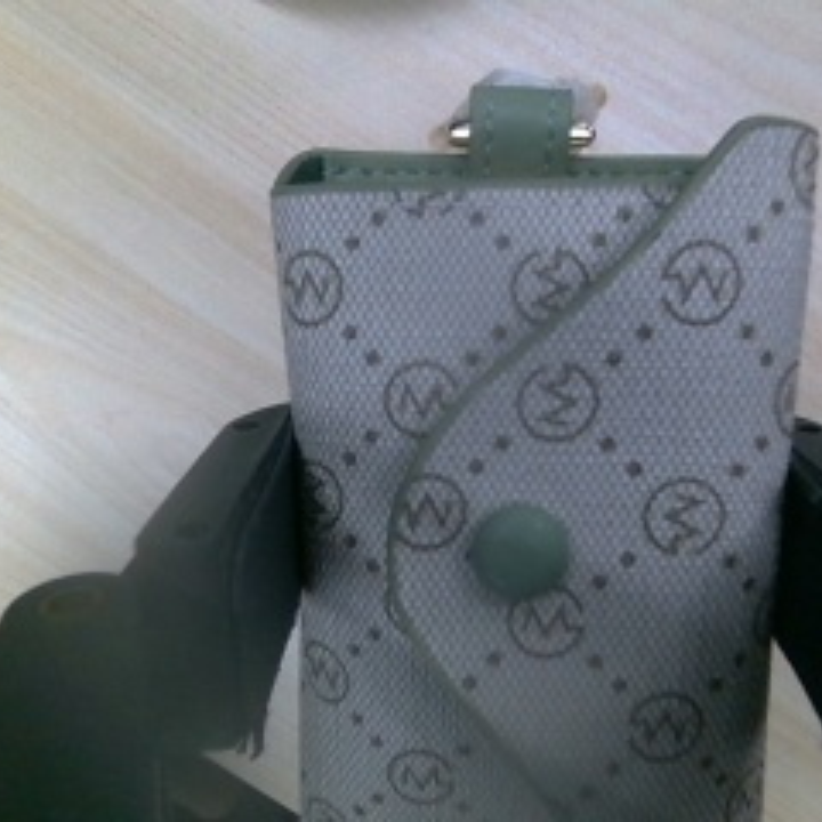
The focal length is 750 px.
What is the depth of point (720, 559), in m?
0.072
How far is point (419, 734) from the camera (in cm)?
8.0
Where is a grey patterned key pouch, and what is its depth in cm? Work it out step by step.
Position in the image: (546, 296)
Edge pixels: (303, 453), (786, 453)
Size in pixels = 786 - 303 = 483 px
Actual size ≈ 4.8 cm
Distance from the camera = focal length * actual size / size in pixels = 750 * 4.8 / 483 = 7.5 cm
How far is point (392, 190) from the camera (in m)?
0.068
